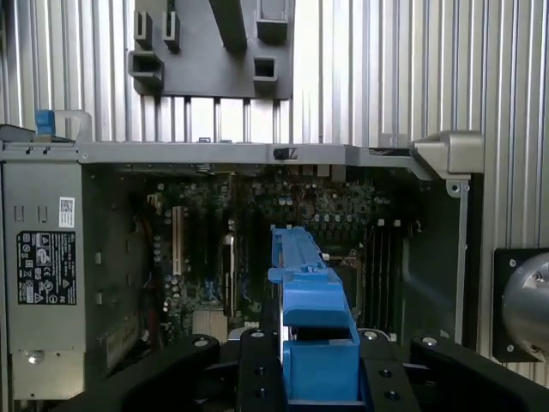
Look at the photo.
Tell me the distance between the camera and the point at (427, 323). Round it.
Answer:
approx. 38 cm
At what distance from the camera does the point at (50, 180) appear? Round it.
Answer:
approx. 29 cm
For this photo, is the point at (380, 277) or the point at (61, 169) closer to the camera?
Answer:
the point at (61, 169)
Tell me the distance between the camera and the point at (492, 305). Round it.
Answer:
approx. 47 cm
